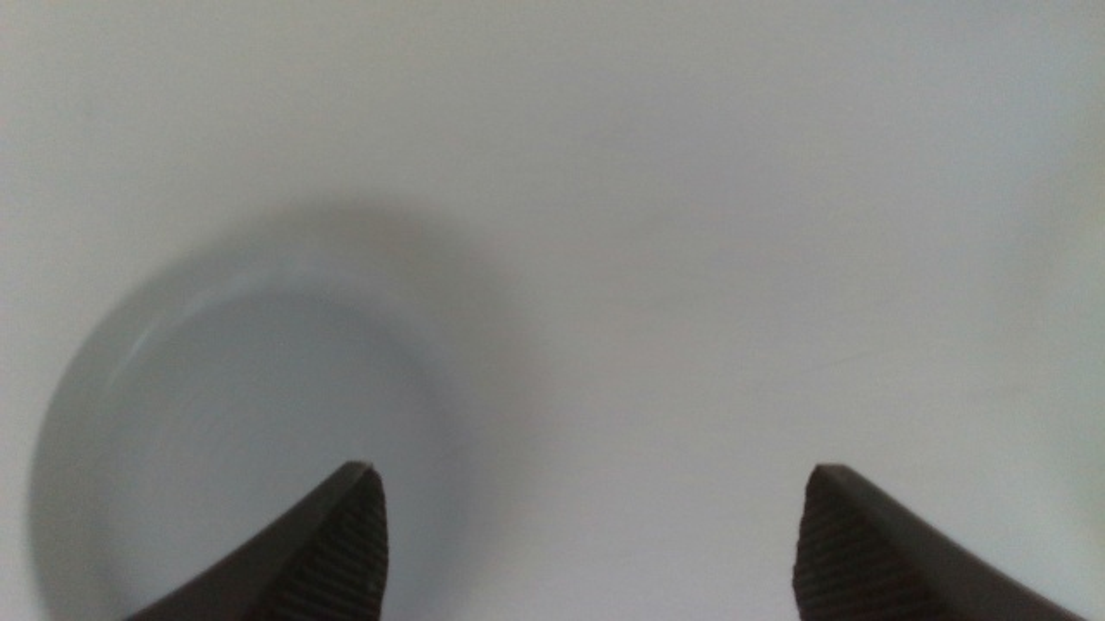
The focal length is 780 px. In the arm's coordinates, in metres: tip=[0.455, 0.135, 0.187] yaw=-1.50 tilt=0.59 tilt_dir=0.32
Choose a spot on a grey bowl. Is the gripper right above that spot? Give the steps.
Grey bowl: at (244, 433)
Where the gripper would land: (648, 505)
Offset right in the image ≈ -0.157 m
Offset up in the image ≈ 0.027 m
Image right, in the arm's axes = (cos(yaw), sin(yaw)) = (cos(-1.50), sin(-1.50)) = (0.071, -0.997)
Image up, in the arm's axes = (-sin(yaw), cos(yaw)) = (0.997, 0.071)
Move = offset right × image right + offset up × image up = -0.157 × (0.071, -0.997) + 0.027 × (0.997, 0.071) = (0.016, 0.158) m
Target = tip + move = (0.455, 0.135) + (0.016, 0.158) = (0.471, 0.293) m
Distance to move = √(0.016² + 0.158²) = 0.159 m
Lined up (within 0.02 m)? 0.159 ≥ 0.02, so no
